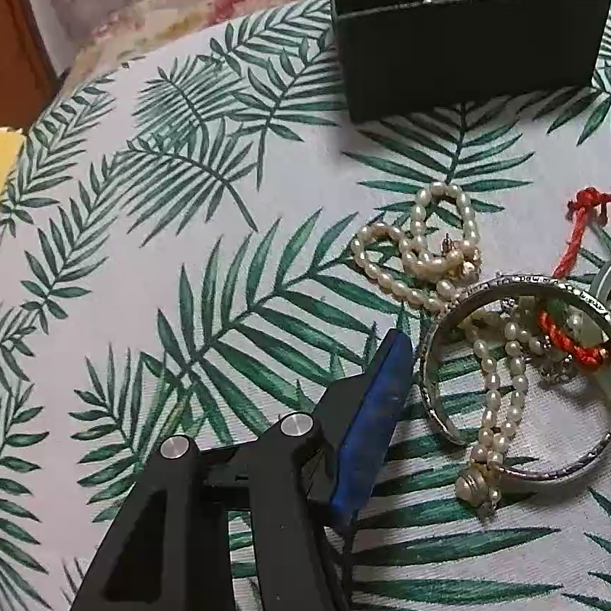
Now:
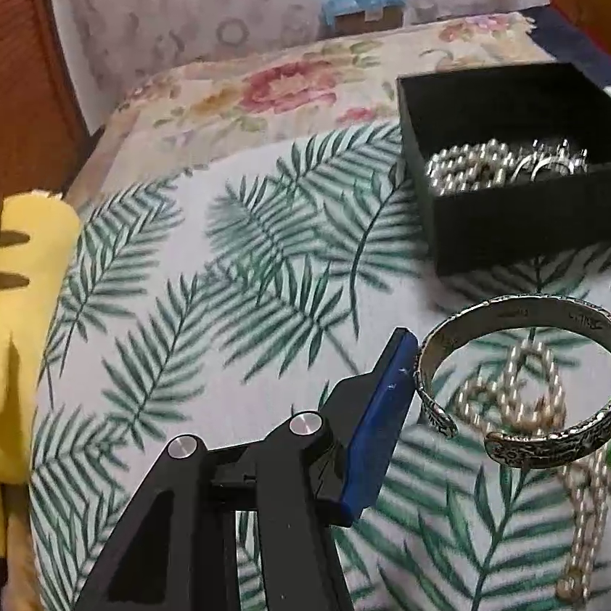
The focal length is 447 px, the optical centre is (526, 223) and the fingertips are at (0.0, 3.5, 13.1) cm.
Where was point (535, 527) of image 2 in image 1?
[436, 405]
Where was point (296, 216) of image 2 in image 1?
[219, 84]
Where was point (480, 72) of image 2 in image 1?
out of view
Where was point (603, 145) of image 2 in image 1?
out of view
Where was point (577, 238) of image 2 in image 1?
[511, 84]
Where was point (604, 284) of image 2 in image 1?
[539, 130]
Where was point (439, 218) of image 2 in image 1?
[345, 46]
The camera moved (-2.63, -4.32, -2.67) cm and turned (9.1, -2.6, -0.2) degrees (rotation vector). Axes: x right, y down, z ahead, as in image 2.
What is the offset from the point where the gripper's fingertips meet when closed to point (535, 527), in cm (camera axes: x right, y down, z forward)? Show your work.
Same point in image 1: (436, 405)
Lens distortion: too large to triangulate
Estimated depth ≈ 14.3 cm
Right of the camera ≈ 0.3 cm
Down from the camera ≈ 11.7 cm
From the fingertips = (right, down, depth) - fingertips = (0.3, 11.7, 14.3) - (0.0, 3.5, 13.1) = (0.3, 8.2, 1.2) cm
Is that point where the fingertips would close? no
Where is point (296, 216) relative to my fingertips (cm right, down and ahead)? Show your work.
Same point in image 1: (219, 84)
Lens distortion: too large to triangulate
Estimated depth ≈ 25.3 cm
Right of the camera ≈ -14.4 cm
Down from the camera ≈ -0.4 cm
From the fingertips = (right, down, depth) - fingertips = (-14.4, -0.4, 25.3) - (0.0, 3.5, 13.1) = (-14.4, -3.9, 12.2) cm
Is that point where the fingertips would close? no
